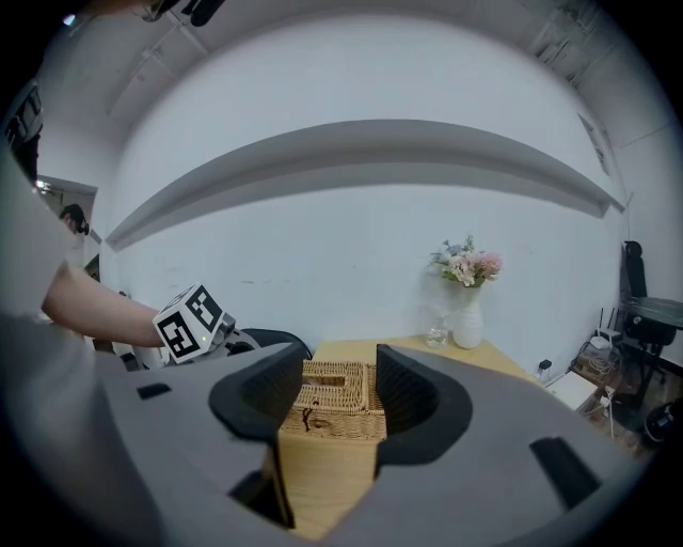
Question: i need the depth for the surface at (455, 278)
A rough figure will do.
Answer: 417 millimeters

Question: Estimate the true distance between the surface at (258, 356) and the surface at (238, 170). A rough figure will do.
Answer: 820 millimeters

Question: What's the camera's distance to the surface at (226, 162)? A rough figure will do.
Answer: 508 millimeters

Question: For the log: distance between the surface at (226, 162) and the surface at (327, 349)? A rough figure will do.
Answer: 840 millimeters

